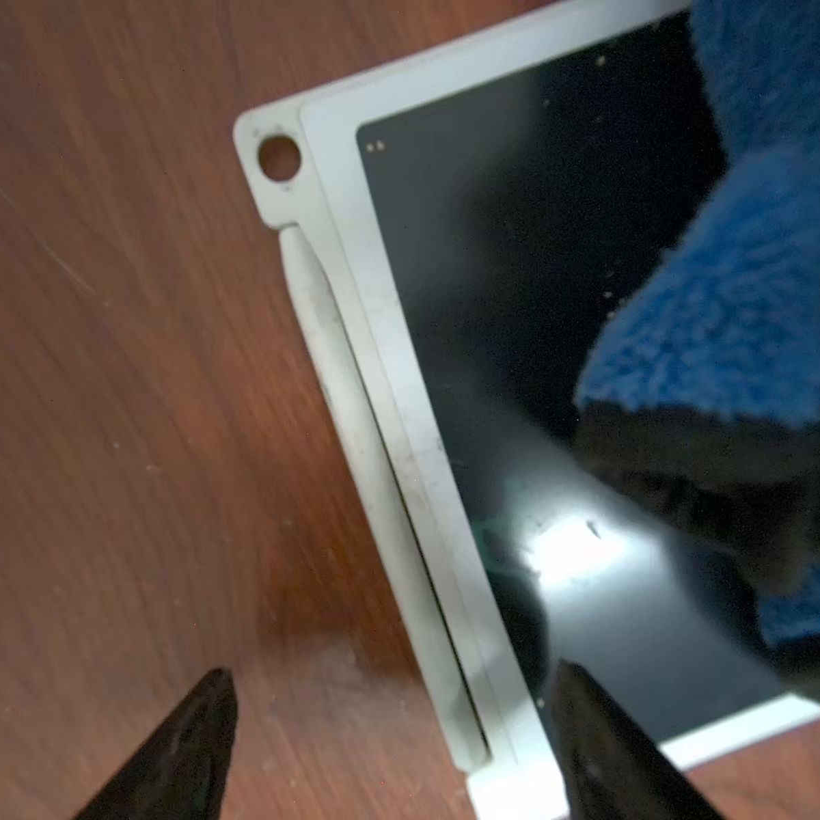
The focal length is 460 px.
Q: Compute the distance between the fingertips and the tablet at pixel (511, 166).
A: approx. 0.100 m
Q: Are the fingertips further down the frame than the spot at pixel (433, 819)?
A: no
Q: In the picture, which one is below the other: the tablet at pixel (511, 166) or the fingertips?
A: the fingertips
